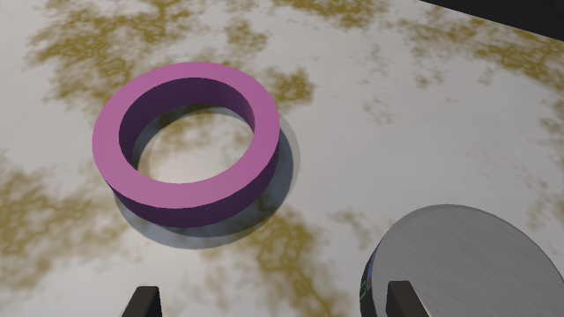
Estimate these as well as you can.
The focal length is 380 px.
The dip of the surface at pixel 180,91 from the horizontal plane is 90°.
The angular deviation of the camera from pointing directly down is 34°.
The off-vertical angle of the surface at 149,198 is 90°.
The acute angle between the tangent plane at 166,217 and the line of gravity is 0°.
